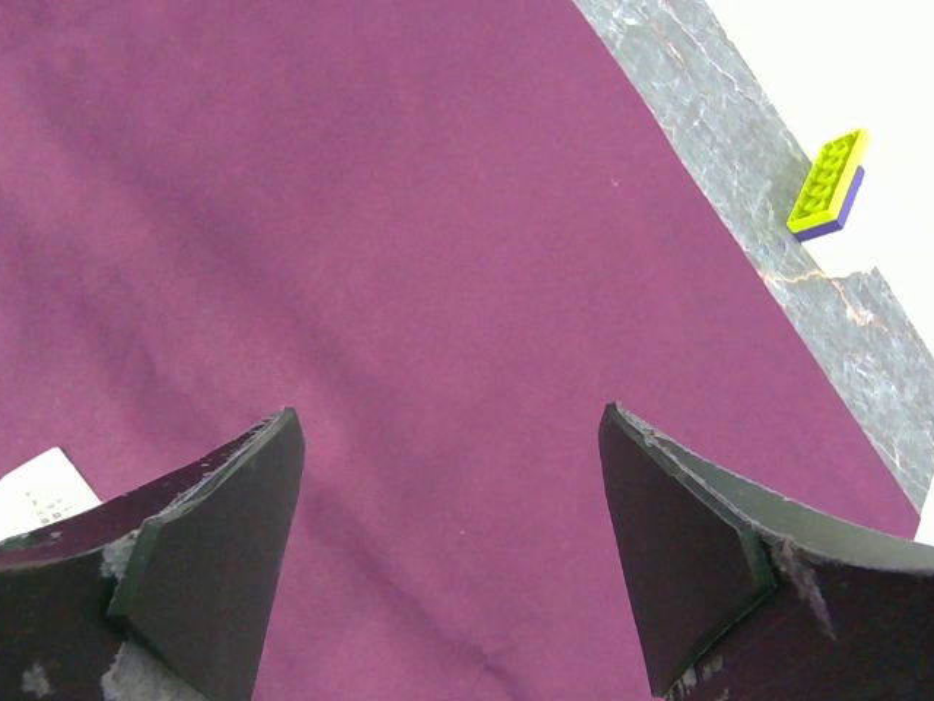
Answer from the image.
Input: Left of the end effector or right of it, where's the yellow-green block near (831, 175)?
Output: Right
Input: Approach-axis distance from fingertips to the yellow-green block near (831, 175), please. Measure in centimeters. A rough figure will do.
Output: About 30 cm
